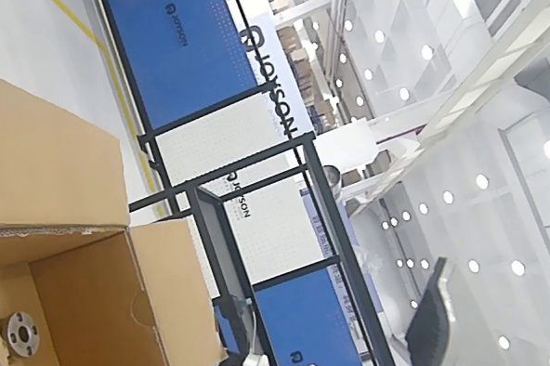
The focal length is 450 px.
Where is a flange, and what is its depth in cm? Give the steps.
Pixel: (25, 332)
Edges: (15, 312), (29, 357)
Size in the image = √((29 − 15)² + (357 − 312)²) = 47 px
Actual size ≈ 5.8 cm
Distance = focal length × actual size / size in the image = 450 × 5.8 / 47 = 55.5 cm
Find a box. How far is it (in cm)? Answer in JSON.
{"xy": [59, 303], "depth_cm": 61.2}
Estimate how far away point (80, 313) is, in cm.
60.8
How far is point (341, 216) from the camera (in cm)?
113.8
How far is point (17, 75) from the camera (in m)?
2.026
